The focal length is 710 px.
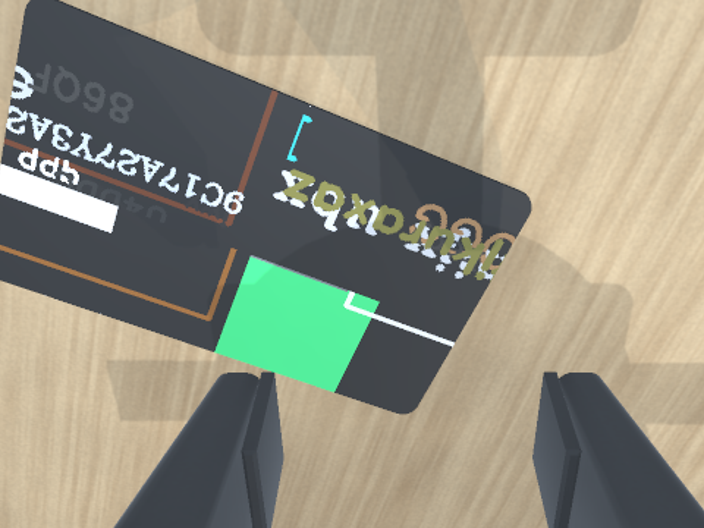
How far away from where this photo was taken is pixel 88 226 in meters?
0.13

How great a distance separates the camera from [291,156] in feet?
0.39

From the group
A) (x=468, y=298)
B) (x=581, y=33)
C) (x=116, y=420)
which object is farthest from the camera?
(x=116, y=420)

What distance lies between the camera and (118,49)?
0.367 ft

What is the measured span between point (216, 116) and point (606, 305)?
0.255ft

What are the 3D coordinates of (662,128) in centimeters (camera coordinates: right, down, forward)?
(5.0, -2.2, 11.3)

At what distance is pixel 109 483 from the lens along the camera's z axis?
6.38 inches

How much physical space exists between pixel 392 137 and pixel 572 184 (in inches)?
1.25

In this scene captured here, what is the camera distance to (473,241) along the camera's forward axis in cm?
12.5

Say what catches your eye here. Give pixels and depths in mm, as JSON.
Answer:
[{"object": "card", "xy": [236, 213], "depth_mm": 125}]

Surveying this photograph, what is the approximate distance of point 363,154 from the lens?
0.12 m

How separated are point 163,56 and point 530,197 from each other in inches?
2.51

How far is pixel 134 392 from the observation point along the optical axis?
148 millimetres

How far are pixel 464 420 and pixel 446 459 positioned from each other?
0.01m

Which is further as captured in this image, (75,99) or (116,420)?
(116,420)

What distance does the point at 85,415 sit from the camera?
152 millimetres

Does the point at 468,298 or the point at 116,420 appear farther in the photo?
the point at 116,420

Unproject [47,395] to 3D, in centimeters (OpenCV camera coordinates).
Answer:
(-6.2, 2.7, 15.0)
